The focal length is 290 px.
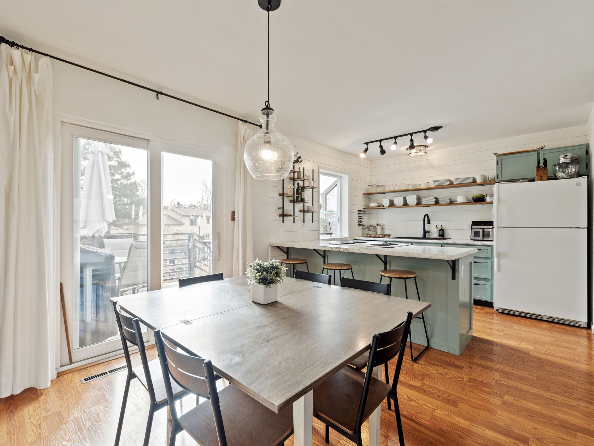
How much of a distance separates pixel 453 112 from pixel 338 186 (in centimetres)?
236

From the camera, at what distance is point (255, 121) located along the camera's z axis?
3765 millimetres

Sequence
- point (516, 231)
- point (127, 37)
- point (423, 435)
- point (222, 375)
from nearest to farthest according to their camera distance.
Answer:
point (222, 375), point (423, 435), point (127, 37), point (516, 231)

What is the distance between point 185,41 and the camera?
211 centimetres

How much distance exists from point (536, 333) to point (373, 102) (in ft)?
10.2

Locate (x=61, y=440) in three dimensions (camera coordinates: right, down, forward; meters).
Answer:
(-1.35, 1.24, 1.64)

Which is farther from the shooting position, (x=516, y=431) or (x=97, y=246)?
(x=97, y=246)

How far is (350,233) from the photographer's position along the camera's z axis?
549 centimetres

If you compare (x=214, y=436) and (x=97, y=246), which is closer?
(x=214, y=436)

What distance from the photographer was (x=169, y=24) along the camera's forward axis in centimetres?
194

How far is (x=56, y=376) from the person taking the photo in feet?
7.43

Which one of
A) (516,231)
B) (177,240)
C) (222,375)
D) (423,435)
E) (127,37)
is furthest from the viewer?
(516,231)

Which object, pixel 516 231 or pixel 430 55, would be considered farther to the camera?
pixel 516 231

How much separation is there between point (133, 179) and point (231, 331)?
6.89 feet

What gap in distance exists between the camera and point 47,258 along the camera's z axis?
2.12 m

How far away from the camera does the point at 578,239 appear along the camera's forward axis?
3420mm

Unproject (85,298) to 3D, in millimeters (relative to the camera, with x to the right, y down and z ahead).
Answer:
(-1826, 652, 2481)

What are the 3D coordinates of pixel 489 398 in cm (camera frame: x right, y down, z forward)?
(135, 123, 208)

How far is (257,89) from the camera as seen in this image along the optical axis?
288 cm

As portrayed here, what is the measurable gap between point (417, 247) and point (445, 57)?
1.84m

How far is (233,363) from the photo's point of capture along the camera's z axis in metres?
1.05

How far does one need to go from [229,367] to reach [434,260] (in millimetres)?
2423

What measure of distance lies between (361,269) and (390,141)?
231 centimetres
